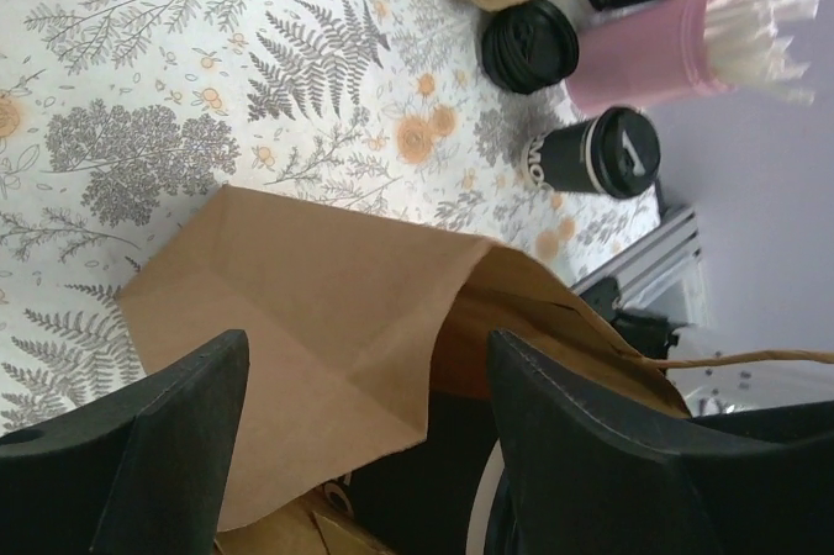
the black lid at (627, 151) horizontal offset from tool tip: right 23.8 cm
approach-axis distance from fingertips to the black lid at (627, 151): 32.5 cm
